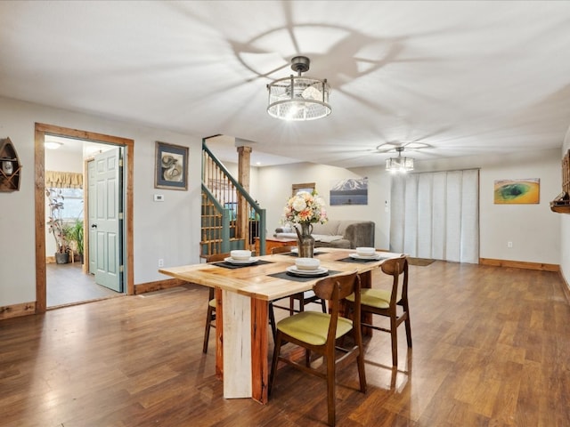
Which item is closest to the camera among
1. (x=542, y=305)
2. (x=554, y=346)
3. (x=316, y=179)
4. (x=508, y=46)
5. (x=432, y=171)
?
(x=508, y=46)

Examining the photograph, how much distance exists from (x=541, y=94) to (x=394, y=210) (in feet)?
15.6

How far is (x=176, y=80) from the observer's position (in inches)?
111

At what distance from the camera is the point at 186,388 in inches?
79.0

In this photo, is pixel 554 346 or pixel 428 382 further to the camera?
pixel 554 346

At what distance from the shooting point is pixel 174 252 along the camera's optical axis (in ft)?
15.5

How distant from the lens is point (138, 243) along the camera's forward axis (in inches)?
169

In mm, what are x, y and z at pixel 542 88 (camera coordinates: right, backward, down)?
(2430, -2943, -1179)

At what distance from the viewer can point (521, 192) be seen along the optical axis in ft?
20.3

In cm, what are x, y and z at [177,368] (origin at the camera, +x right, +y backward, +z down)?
(-78, -226, 112)

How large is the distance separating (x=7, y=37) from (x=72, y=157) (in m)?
5.68

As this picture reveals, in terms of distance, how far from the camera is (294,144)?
560 centimetres

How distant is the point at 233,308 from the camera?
1922mm

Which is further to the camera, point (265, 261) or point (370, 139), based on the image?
point (370, 139)

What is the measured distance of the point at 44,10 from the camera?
1.83 m

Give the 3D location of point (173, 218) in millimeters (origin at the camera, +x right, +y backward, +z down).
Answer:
(-1680, -4695, 74)

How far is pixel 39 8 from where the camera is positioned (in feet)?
5.93

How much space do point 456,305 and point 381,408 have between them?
2.50 meters

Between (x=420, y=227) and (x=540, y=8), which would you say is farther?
(x=420, y=227)

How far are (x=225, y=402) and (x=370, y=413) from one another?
84 cm

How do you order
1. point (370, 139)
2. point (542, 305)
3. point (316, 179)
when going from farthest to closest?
point (316, 179) → point (370, 139) → point (542, 305)

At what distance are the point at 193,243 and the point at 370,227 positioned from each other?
4.66 m

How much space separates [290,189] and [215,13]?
25.7 feet
